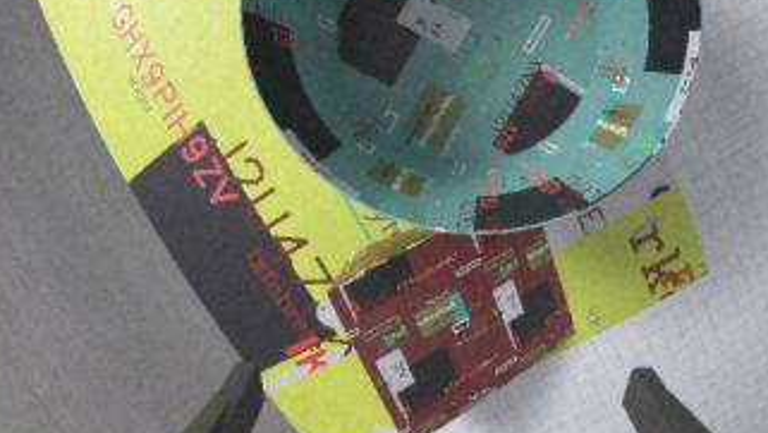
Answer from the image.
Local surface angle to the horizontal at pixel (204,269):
0°
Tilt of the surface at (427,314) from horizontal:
31°
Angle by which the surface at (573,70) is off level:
0°
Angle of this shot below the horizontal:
74°
